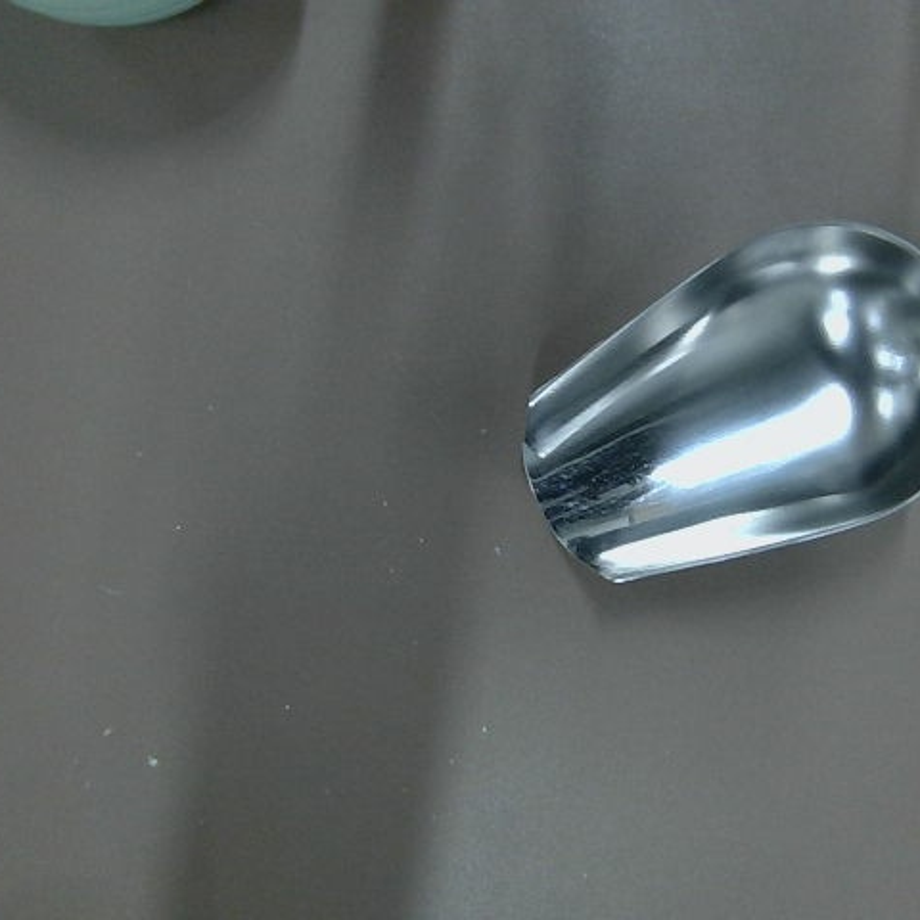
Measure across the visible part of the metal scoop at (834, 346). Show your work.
Physical size ≈ 9.6 cm
Endpoints: (804, 226), (877, 517)
Size in pixels = √((877 − 804)² + (517 − 226)²) = 300 px
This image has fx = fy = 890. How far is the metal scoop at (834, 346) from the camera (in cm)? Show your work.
Distance from the camera = focal length × physical size ÷ size in pixels = 890 × 9.6 ÷ 300 = 28.5 cm
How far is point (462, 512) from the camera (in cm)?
31.9
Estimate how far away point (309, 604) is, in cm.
31.8
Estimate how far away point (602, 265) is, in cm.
32.4
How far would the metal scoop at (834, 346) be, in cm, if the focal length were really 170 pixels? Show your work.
Distance from the camera = focal length × physical size ÷ size in pixels = 170 × 9.6 ÷ 300 = 5.4 cm
